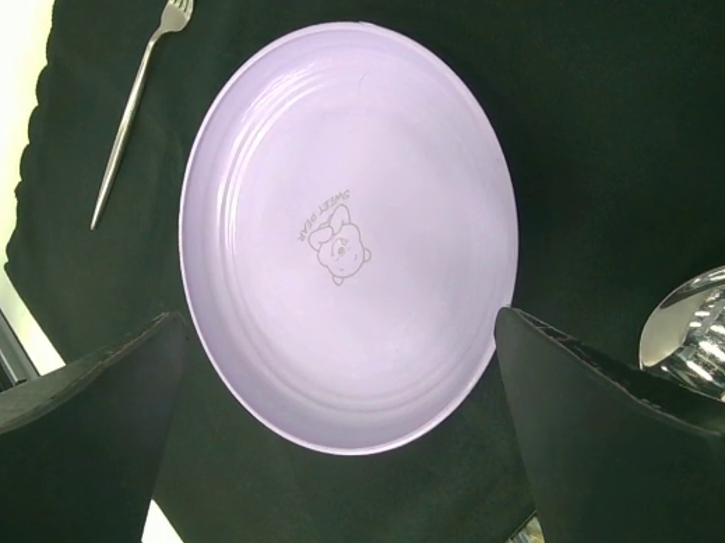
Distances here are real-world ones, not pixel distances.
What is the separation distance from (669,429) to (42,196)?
512mm

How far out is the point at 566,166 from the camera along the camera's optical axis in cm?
21.0

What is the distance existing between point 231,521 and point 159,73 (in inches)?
11.55

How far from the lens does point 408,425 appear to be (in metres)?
0.236

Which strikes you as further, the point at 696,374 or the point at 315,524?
the point at 315,524

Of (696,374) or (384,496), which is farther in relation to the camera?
(384,496)

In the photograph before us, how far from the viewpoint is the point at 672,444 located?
0.072 meters

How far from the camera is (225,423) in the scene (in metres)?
0.335

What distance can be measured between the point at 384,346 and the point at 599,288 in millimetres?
99

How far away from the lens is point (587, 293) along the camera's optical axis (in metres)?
0.208

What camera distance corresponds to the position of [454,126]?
0.223 m

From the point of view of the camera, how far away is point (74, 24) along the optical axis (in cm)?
41.6

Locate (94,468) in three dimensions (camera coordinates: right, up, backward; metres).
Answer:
(-0.048, -0.035, -0.096)

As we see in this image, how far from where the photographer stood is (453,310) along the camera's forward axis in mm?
237

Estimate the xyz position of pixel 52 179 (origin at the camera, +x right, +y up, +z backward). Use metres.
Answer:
(-0.264, 0.078, -0.451)

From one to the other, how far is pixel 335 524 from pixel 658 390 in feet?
0.772

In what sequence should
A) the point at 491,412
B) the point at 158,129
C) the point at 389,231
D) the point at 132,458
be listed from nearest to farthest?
the point at 132,458
the point at 491,412
the point at 389,231
the point at 158,129

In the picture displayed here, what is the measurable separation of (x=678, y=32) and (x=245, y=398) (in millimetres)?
248

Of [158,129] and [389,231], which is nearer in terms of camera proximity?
[389,231]

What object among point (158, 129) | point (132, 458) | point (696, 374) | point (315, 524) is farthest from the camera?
point (158, 129)

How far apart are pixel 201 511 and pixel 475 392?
0.221 m

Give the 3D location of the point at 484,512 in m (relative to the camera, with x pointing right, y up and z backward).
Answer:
(0.052, -0.104, -0.237)

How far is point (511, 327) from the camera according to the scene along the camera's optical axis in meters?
0.139
